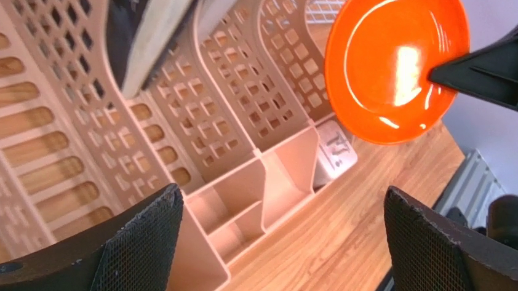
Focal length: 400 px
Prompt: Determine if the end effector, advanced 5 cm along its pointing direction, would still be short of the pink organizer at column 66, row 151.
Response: Yep.

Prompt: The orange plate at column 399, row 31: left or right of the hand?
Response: right

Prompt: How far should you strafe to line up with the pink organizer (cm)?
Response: 17.3 to the left

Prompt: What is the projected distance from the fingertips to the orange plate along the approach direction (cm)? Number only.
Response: 22.1

